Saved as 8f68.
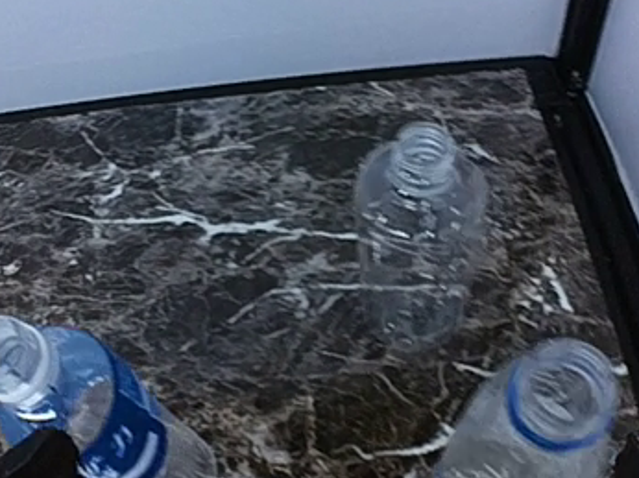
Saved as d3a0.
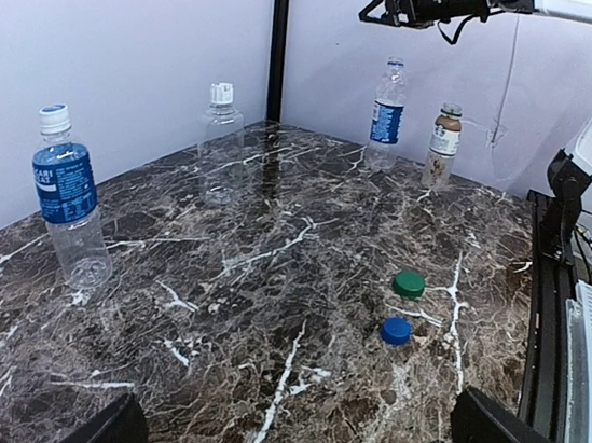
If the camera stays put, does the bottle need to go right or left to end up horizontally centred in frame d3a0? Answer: right
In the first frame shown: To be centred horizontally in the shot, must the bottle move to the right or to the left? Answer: left
